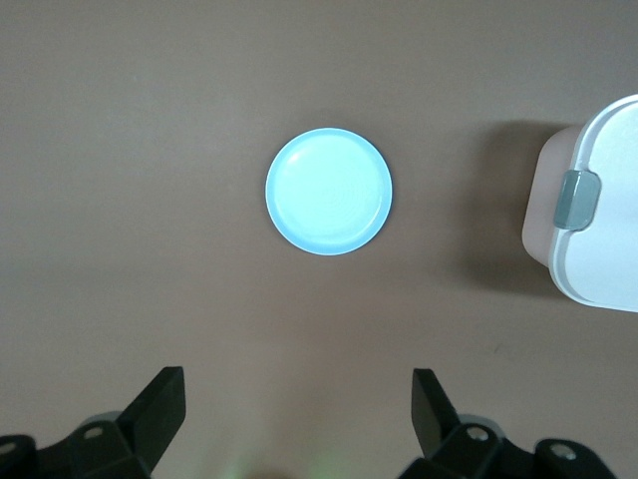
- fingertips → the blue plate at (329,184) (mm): 436
